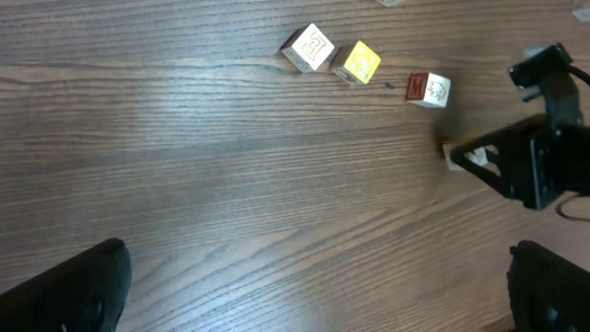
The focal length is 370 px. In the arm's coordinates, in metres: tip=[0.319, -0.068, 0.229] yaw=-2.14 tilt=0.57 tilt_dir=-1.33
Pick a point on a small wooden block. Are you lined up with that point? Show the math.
Small wooden block: pixel (355, 62)
Spot straight below the gripper: (198, 155)
Error right in the image ≈ 0.134 m
Error up in the image ≈ 0.085 m
Image right, in the arm's axes = (cos(yaw), sin(yaw)) = (cos(-2.14), sin(-2.14)) = (-0.539, -0.842)
Image up, in the arm's axes = (-sin(yaw), cos(yaw)) = (0.842, -0.539)
Move = error right × image right + error up × image up = 0.134 × (-0.539, -0.842) + 0.085 × (0.842, -0.539) = (-0.001, -0.159) m
Target = tip + move = (0.319, -0.068) + (-0.001, -0.159) = (0.318, -0.227) m
Distance to move = √((-0.001)² + (-0.159)²) = 0.159 m
Lined up (within 0.02 m)? 0.159 ≥ 0.02, so no
